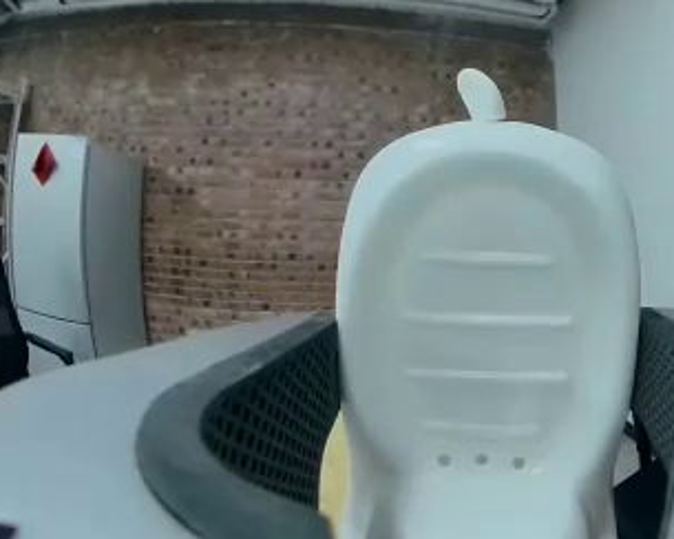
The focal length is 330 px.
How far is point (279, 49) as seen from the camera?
178.0cm

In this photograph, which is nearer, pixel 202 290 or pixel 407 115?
pixel 407 115

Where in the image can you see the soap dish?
(485,363)

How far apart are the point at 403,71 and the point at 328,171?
73.9 centimetres

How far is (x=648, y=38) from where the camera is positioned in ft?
2.446

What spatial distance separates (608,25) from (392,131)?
1.373m

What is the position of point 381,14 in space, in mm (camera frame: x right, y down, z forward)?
(150, -1519, 1669)

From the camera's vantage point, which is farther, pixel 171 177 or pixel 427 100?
pixel 171 177

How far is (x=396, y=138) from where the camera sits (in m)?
1.804

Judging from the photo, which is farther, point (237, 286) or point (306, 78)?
point (237, 286)

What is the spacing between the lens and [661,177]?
0.886m

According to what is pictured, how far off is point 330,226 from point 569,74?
1.730 metres

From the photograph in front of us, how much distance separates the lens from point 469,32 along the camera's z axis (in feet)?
5.320

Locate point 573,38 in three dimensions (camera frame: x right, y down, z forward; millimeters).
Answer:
(1326, -1339, 1295)

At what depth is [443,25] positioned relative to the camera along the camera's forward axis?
1634 millimetres

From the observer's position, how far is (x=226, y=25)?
1.786m

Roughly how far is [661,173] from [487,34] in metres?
1.446

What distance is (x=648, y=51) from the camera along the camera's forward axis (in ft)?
2.531
